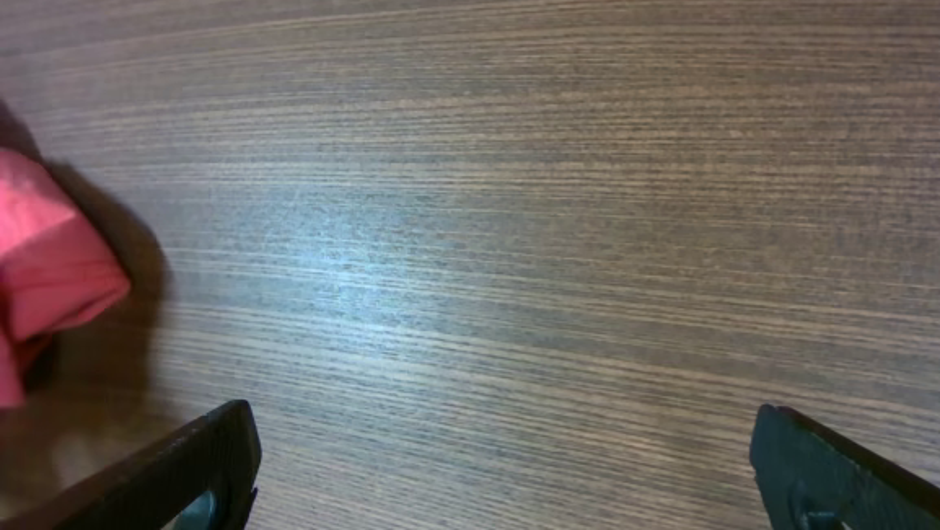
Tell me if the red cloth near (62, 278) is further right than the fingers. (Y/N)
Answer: N
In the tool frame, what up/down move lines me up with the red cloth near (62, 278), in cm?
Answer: 4.2 centimeters down
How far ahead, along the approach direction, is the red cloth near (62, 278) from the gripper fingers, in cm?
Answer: 12.9 centimeters
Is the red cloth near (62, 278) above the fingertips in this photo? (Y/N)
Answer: Y
